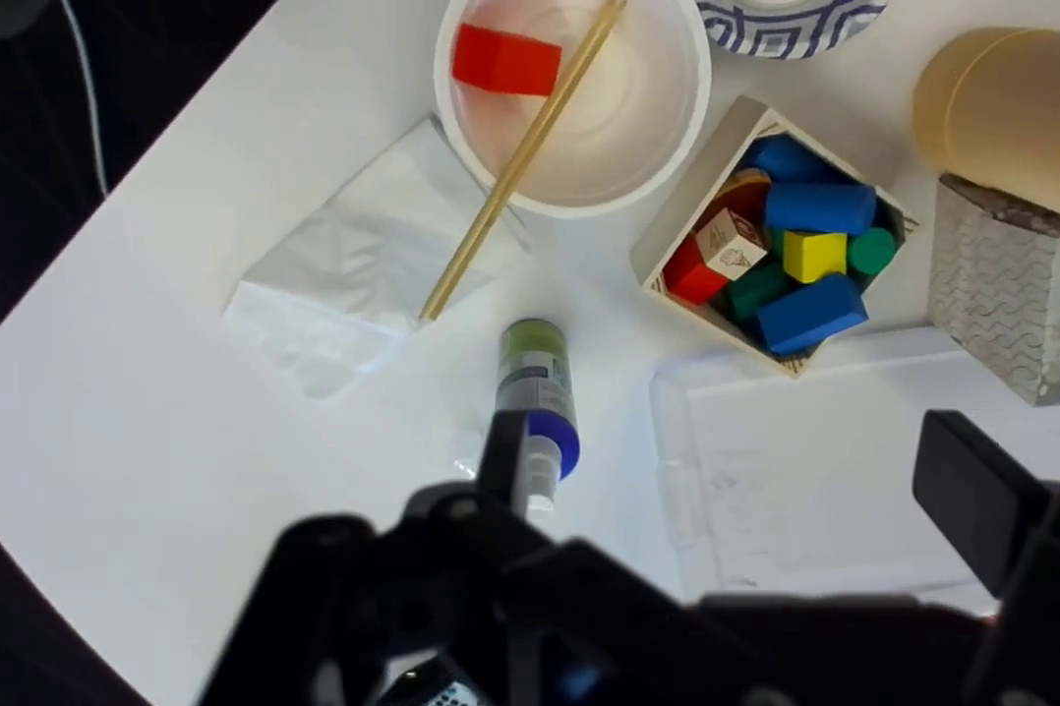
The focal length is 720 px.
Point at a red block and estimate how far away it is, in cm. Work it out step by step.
Pixel: (506, 62)
Opposite edges: (454, 52), (558, 74)
Size in pixels = √((558 − 454)² + (74 − 52)²) = 106 px
True size ≈ 6.3 cm
Depth = focal length × true size / size in pixels = 720 × 6.3 / 106 = 42.8 cm
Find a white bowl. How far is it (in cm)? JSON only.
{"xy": [629, 124], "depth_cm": 45.9}
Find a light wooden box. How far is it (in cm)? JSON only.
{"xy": [751, 121], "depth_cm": 43.5}
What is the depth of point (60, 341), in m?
0.50
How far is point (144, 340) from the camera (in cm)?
50.5
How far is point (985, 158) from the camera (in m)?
0.42
